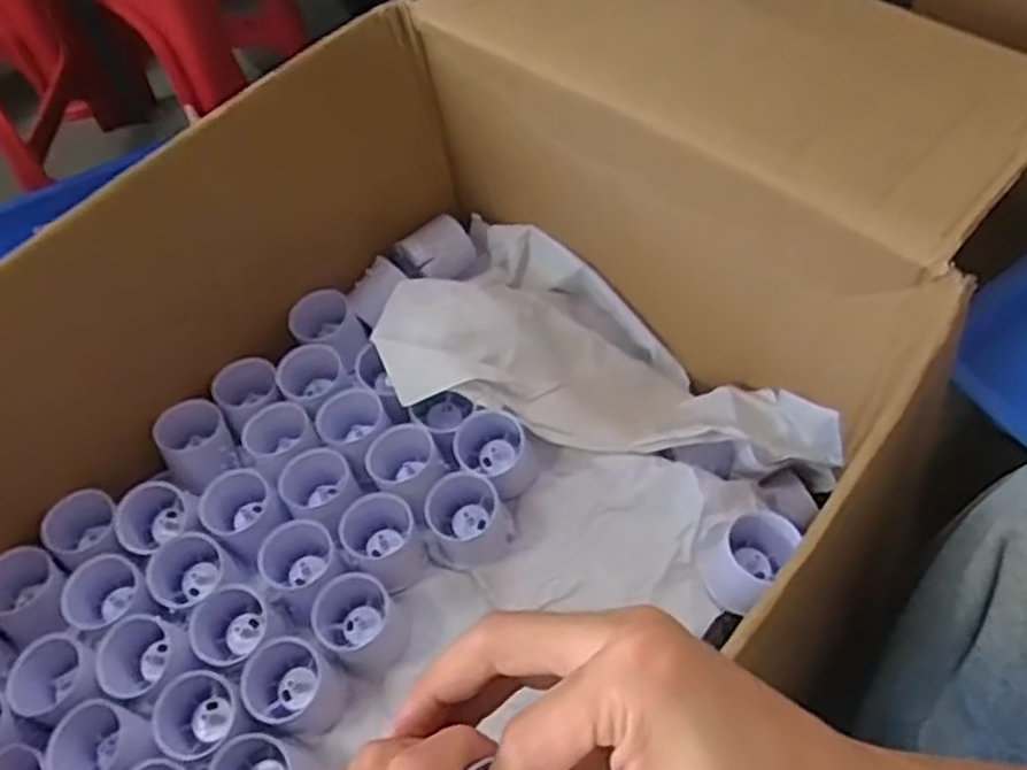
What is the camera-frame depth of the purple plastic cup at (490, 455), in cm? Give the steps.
Edges: (462, 422), (535, 479)
Actual size parallel to the image plane ≈ 6.9 cm
Apparent size = sqrt((535 - 462)^2 + (479 - 422)^2) = 93 px
Focal length ≈ 860 px
Distance = focal length * actual size / apparent size = 860 * 6.9 / 93 = 63.8 cm
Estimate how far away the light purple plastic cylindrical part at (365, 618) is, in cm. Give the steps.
Edges: (323, 587), (397, 661)
Actual size parallel to the image plane ≈ 7.2 cm
Apparent size = sqrt((397 - 323)^2 + (661 - 587)^2) = 105 px
Distance = focal length * actual size / apparent size = 860 * 7.2 / 105 = 59.0 cm
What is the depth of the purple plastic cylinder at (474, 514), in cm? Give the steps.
Edges: (467, 471), (467, 568)
Actual size parallel to the image plane ≈ 7.1 cm
Apparent size = 568 - 471 = 97 px
Distance = focal length * actual size / apparent size = 860 * 7.1 / 97 = 62.9 cm
